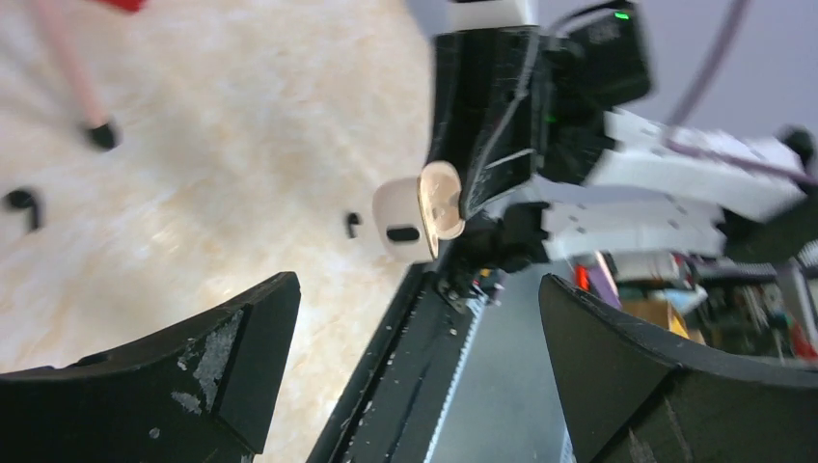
Looking at the picture, what's the actual width of the charging case? In centimetres, please. Answer in a sentence.
I'd put it at 5.1 centimetres.
Say the depth of the charging case. In centimetres, please. Tell me briefly.
Depth: 22.5 centimetres.
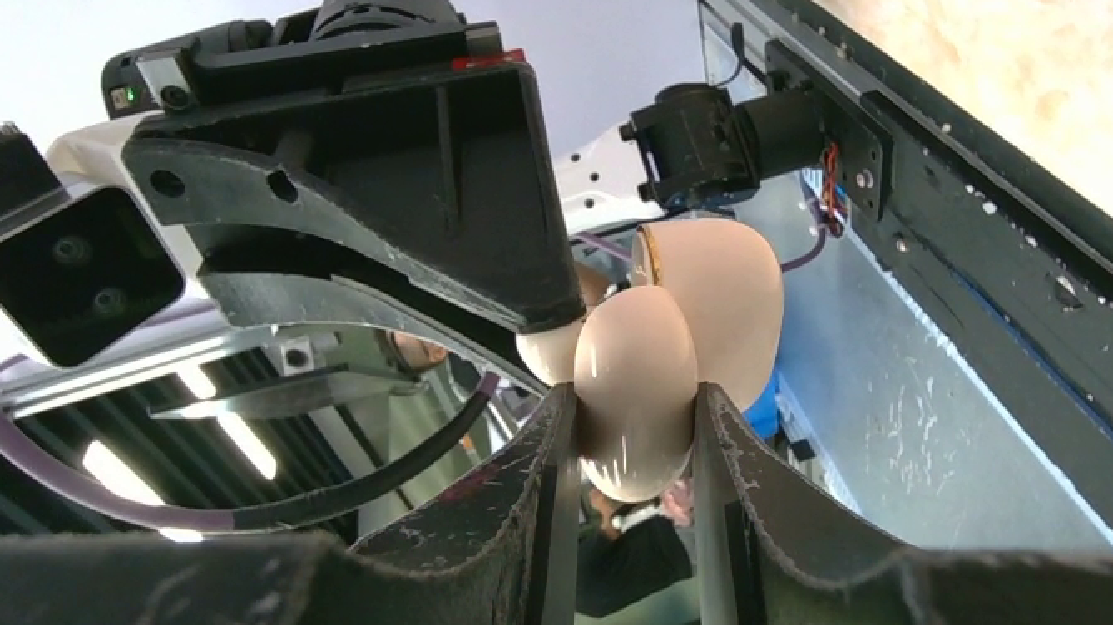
Looking at the picture, what's the actual width of the pale earbud at pixel <634, 358>? In centimetres, please. Answer in a sentence.
I'd put it at 2.1 centimetres.
Say the depth of the pale earbud at pixel <634, 358>. In centimetres, please. Tell me briefly.
Depth: 12.5 centimetres.
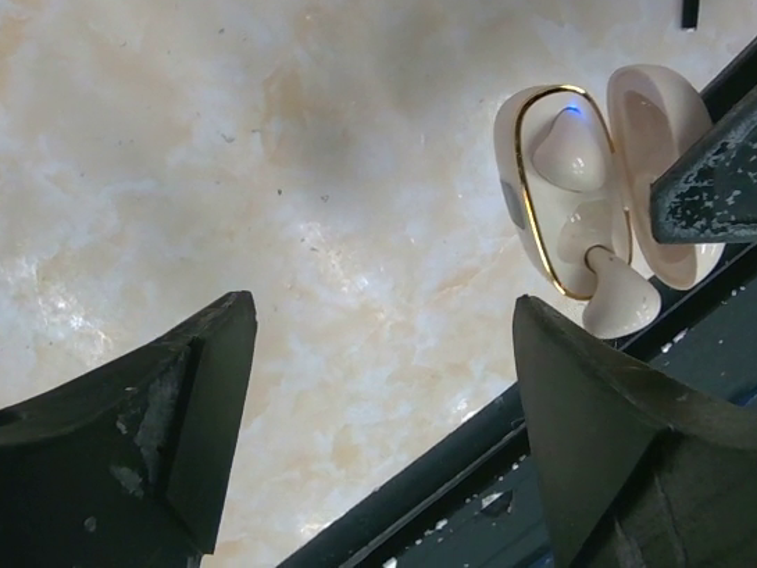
Looking at the picture, what's the actual width of the cream earbud at pixel <621, 310>? In centimetres, please. Answer in a sentence.
I'd put it at 1.4 centimetres.
Say the depth of the cream earbud at pixel <621, 310>. In centimetres, please. Tell me briefly.
Depth: 13.6 centimetres.
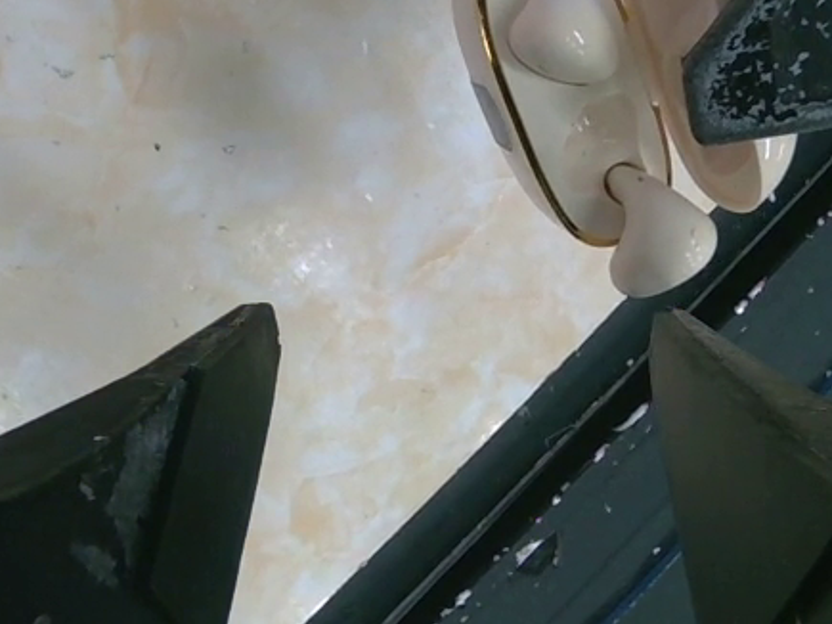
Say the depth of the pale cream charging case. In centimetres, please. Tell me briefly.
Depth: 12.3 centimetres.
